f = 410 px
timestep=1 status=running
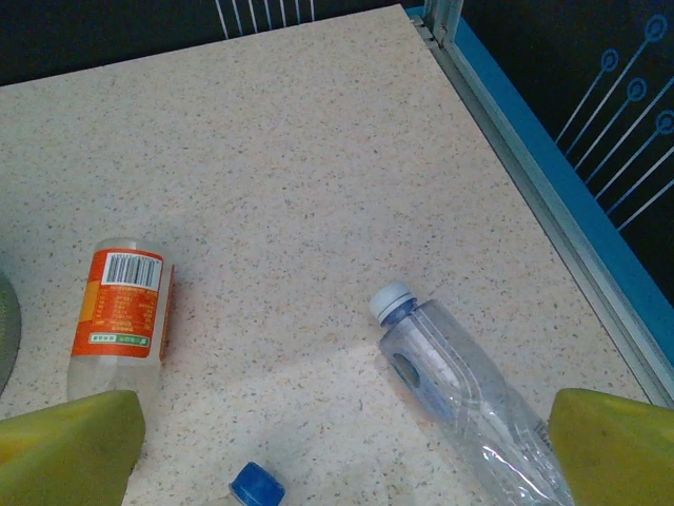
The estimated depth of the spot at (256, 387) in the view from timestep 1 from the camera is 30.8cm.
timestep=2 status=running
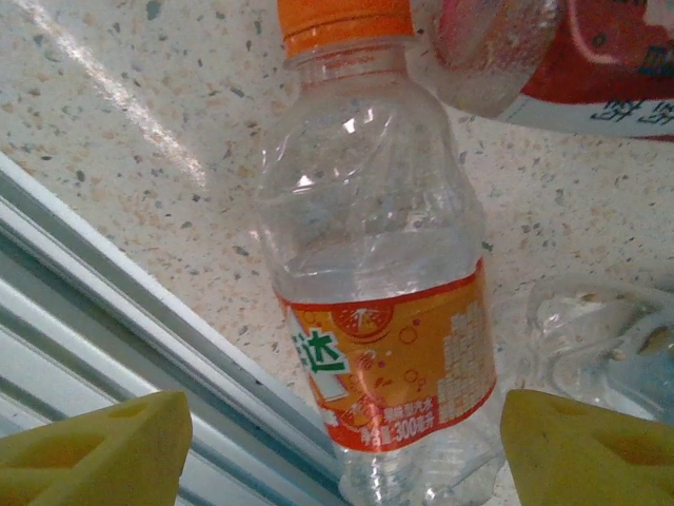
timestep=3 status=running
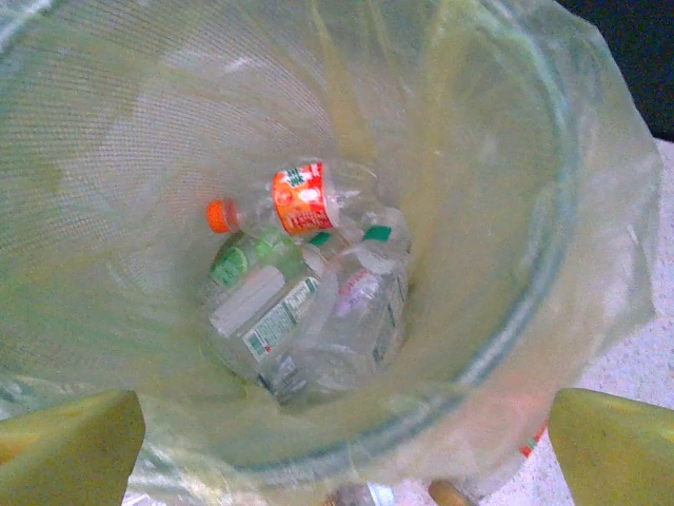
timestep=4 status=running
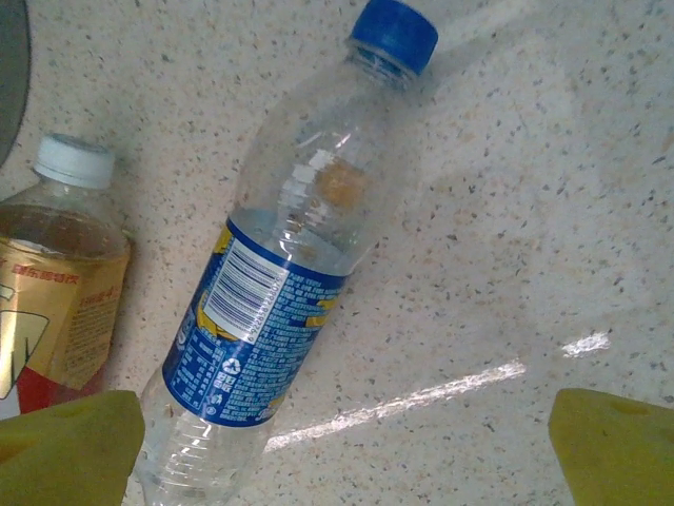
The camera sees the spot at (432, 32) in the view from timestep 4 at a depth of 14.3cm.
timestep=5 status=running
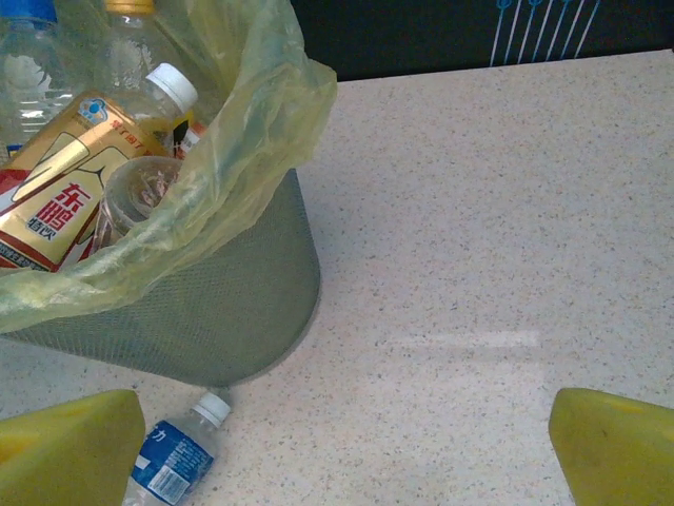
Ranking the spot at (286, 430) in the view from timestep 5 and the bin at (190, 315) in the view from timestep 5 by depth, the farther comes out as the spot at (286, 430) in the view from timestep 5.
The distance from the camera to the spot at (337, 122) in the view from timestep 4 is 15.7cm.
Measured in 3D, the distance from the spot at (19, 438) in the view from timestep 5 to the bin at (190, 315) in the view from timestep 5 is 16.9cm.
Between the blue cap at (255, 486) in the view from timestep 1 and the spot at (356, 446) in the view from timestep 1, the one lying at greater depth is the spot at (356, 446) in the view from timestep 1.
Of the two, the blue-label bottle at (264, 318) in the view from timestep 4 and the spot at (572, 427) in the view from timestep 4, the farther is the blue-label bottle at (264, 318) in the view from timestep 4.
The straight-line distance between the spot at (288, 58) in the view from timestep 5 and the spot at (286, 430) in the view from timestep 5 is 32.8cm.
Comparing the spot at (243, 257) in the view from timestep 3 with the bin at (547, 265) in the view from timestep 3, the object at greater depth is the spot at (243, 257) in the view from timestep 3.
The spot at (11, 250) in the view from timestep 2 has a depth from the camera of 13.5cm.
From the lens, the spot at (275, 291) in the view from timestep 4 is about 15.0cm away.
